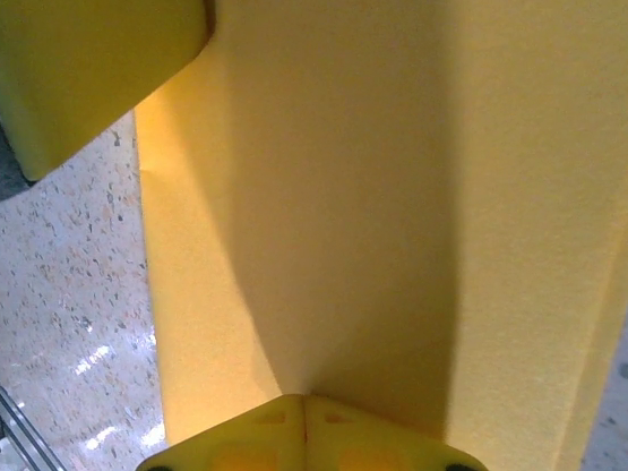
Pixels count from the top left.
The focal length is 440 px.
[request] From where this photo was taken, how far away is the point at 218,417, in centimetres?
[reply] 11.5 centimetres
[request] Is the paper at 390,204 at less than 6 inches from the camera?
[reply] yes
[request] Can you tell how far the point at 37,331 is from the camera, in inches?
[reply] 7.5 inches
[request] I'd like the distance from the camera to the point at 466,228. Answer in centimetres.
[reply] 6.2 centimetres
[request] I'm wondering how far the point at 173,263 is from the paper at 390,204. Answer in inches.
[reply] 2.5 inches
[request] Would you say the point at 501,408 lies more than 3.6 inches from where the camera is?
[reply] no
